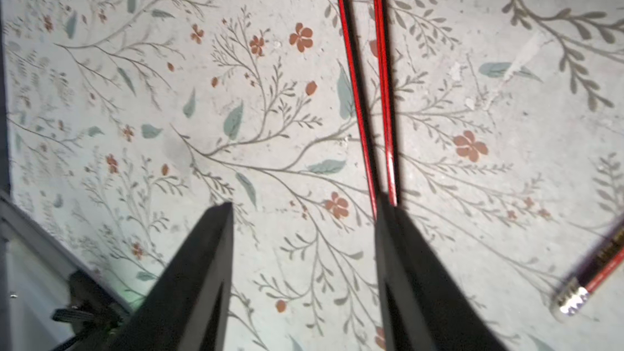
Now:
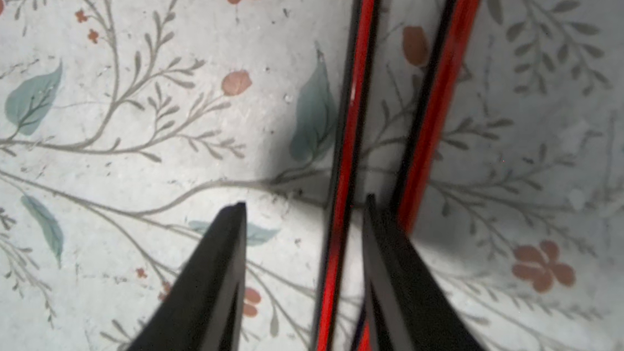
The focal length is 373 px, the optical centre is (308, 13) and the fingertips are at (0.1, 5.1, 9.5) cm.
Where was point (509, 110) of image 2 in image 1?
[424, 67]
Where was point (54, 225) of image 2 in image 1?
[250, 186]
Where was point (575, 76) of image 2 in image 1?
[444, 42]
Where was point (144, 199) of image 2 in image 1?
[285, 159]
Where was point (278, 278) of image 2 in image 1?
[353, 188]
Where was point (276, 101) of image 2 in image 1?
[329, 92]
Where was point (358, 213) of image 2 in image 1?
[377, 140]
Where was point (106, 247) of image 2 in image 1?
[274, 192]
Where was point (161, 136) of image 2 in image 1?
[286, 124]
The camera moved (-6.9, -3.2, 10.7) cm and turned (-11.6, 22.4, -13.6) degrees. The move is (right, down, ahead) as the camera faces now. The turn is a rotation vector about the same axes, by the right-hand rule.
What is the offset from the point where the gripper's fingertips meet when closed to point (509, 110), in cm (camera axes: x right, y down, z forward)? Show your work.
In image 1: (424, 67)
Lens distortion: small
With the camera's turn undone = (424, 67) rotated by (11.6, -22.4, 13.6) degrees = (269, -2)
Disparity in x = 269 − 509 = -240 px
Pixels from centre = 269 − 308 = -39 px
Depth = (focal length × move right − pixels from centre × move ahead) / disparity = (373 × (-6.9) − (-39) × 10.7) / (-240) = (-2573.7 − (-417.3)) / (-240) = -2156.4 / (-240) = 9.0 cm
Right of the camera = (x − centre x) × depth / focal length = (509 − 308) × 9.0 / 373 = 4.8 cm
Down from the camera = (y − centre y) × depth / focal length = (110 − 13) × 9.0 / 373 = 2.3 cm
From the fingertips = (right, down, depth) − fingertips = (4.8, 2.3, 9.0) − (0.1, 5.1, 9.5) = (4.7, -2.8, -0.5) cm
If I closed now, would that point be between the fingertips? no
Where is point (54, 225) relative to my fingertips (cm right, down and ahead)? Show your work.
In image 1: (250, 186)
Lens distortion: small
With the camera's turn undone = (250, 186) rotated by (11.6, -22.4, 13.6) degrees = (57, 84)
Disparity in y = 84 − 225 = -141 px
Pixels from centre = 84 − 13 = 71 px
Depth = (focal length × move down − pixels from centre × move ahead) / disparity = (373 × (-3.2) − 71 × 10.7) / (-141) = (-1193.6 − 759.7) / (-141) = -1953.3 / (-141) = 13.9 cm
Right of the camera ≈ -9.5 cm
Down from the camera ≈ 7.4 cm
From the fingertips = (right, down, depth) − fingertips = (-9.5, 7.4, 13.9) − (0.1, 5.1, 9.5) = (-9.6, 2.3, 4.4) cm
If I closed now, would that point be between the fingertips? no
